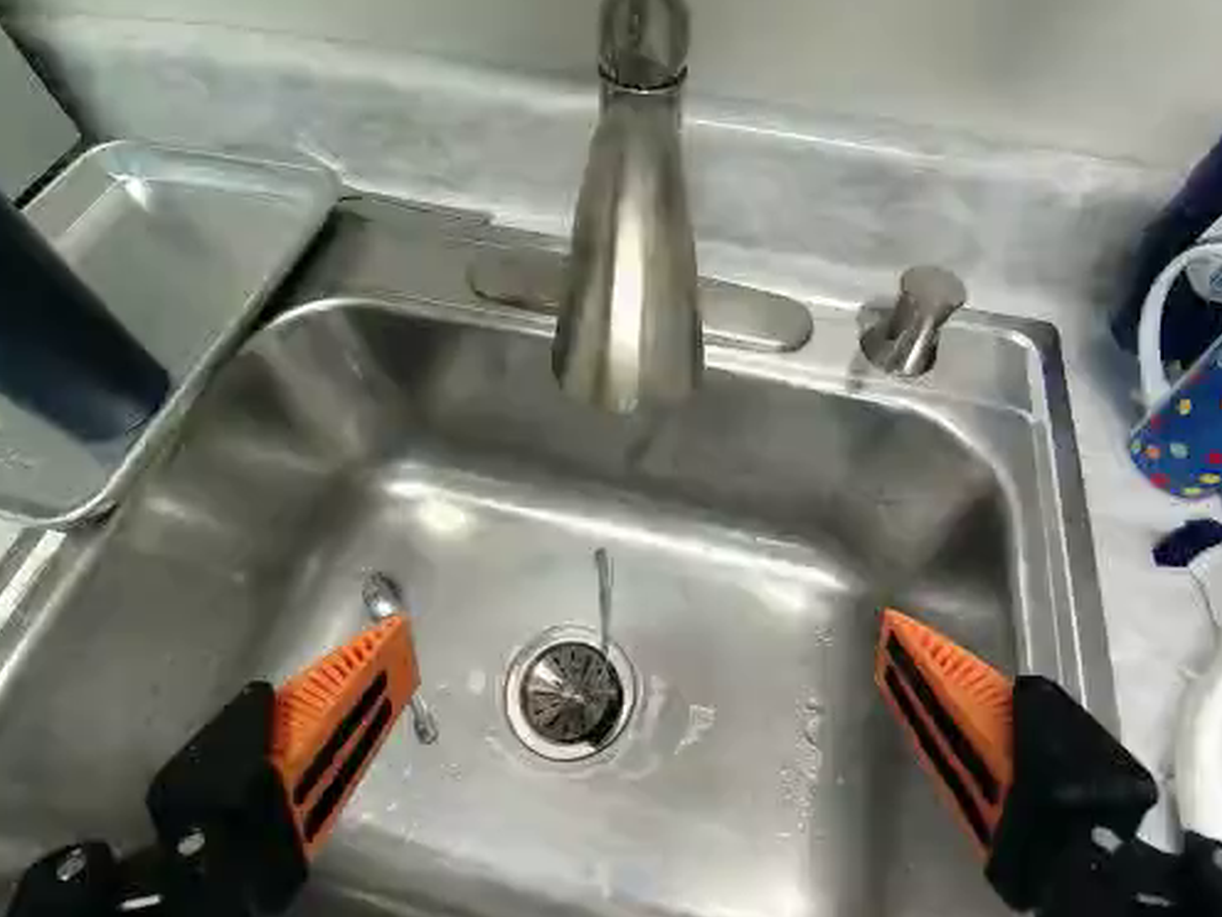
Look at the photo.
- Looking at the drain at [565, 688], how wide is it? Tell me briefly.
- I'd estimate 0.109 meters.
